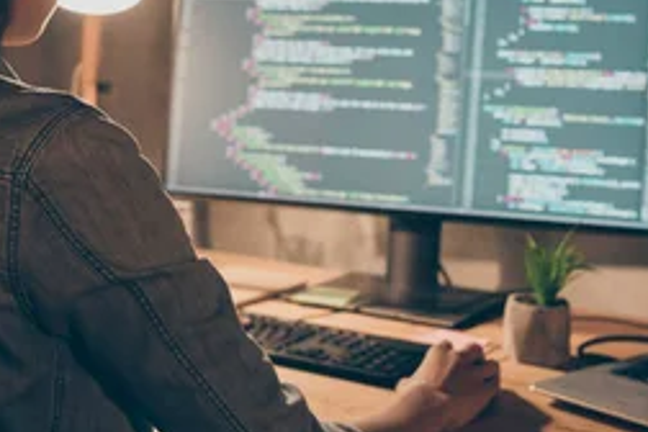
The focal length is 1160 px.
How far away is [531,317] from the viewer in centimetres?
131

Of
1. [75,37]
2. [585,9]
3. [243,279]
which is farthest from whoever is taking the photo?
[75,37]

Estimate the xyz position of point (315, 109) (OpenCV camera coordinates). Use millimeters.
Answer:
(-12, -145, 1561)

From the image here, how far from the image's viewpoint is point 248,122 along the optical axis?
1602mm

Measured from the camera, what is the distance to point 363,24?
1.53 meters

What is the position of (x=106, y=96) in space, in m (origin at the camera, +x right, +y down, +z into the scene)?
(-0.38, -0.21, 2.00)

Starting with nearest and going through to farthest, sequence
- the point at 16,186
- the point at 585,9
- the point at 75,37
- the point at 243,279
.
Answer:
the point at 16,186
the point at 585,9
the point at 243,279
the point at 75,37

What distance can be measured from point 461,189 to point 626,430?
467 mm

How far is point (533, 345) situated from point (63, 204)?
0.69m

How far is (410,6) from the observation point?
151 centimetres

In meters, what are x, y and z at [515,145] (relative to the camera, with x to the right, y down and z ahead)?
(0.24, -0.09, 1.47)

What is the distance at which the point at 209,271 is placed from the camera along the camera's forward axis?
0.85 meters

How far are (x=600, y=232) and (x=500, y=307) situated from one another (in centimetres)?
18

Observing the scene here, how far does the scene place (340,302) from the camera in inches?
61.0

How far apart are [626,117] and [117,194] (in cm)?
80

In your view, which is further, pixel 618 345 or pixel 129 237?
pixel 618 345

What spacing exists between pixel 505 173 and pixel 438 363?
0.40m

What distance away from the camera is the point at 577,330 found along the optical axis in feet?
4.97

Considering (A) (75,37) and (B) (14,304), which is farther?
(A) (75,37)

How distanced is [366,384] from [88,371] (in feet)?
1.37

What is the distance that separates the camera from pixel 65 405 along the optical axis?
0.86 metres

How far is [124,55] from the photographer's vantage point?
1983 mm
